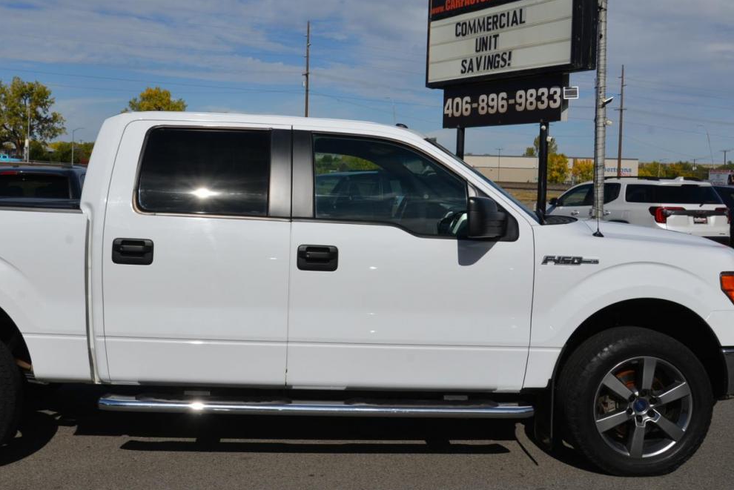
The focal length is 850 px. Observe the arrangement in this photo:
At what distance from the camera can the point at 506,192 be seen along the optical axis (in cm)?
501

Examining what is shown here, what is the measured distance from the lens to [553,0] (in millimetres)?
14614

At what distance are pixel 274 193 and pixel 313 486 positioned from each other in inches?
62.4

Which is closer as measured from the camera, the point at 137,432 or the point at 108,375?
the point at 108,375

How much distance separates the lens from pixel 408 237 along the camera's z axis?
4.63 m

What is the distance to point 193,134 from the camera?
467 cm

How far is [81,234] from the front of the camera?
14.5 feet

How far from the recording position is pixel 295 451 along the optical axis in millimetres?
5201

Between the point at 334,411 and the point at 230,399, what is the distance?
0.58 m

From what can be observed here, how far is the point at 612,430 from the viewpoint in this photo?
5.04 m

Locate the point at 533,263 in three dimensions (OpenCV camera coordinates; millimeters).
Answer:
(897, 96, 4729)

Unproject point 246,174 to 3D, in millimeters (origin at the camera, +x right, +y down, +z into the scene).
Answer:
(-661, -386, 4628)

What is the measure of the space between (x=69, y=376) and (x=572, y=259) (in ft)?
9.19

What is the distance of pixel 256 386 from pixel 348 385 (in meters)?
0.50

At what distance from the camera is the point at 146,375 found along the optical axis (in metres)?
4.58

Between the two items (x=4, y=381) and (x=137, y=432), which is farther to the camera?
(x=137, y=432)

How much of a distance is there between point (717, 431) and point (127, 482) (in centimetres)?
386

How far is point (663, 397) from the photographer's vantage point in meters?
4.89

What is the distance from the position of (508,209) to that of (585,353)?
90 centimetres

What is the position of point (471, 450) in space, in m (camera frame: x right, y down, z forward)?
(0.64, 1.26, 5.39)
